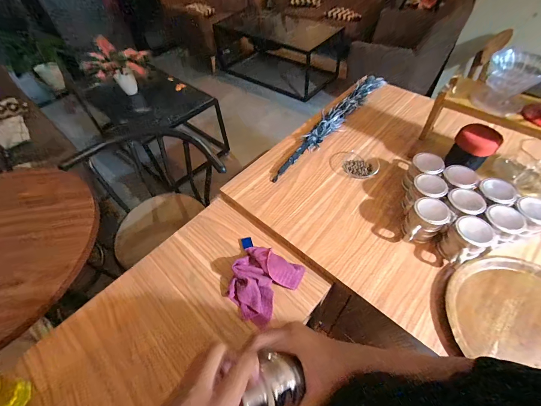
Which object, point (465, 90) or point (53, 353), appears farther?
point (465, 90)

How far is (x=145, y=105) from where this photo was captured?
2.038 metres

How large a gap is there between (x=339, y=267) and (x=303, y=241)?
0.102 m

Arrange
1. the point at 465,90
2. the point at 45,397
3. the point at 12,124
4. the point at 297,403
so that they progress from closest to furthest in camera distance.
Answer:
the point at 297,403
the point at 45,397
the point at 465,90
the point at 12,124

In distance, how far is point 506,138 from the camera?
621mm

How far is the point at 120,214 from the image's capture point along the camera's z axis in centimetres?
101.4

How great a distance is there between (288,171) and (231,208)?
0.650 ft

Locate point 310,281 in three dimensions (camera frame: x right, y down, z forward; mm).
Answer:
(93, 182, 600)

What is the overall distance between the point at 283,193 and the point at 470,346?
50.3cm

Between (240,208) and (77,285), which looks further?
(77,285)

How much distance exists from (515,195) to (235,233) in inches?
25.54

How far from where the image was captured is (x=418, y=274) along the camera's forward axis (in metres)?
0.568

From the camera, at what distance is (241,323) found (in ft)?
1.818

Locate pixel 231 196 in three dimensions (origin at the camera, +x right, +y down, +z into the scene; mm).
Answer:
(-108, -18, 721)

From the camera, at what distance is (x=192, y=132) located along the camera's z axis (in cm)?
214.0

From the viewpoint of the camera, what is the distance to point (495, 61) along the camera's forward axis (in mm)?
553

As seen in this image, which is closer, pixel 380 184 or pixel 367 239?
pixel 367 239

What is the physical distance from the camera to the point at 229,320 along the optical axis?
56.1 cm

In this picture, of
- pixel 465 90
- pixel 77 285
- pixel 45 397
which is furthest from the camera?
pixel 77 285

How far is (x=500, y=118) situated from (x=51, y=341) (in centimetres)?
109.1

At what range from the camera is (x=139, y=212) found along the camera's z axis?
3.352ft

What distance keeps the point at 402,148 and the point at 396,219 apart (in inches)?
12.40

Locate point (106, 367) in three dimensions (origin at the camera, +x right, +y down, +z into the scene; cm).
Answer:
(-33.1, 33.2, 52.3)
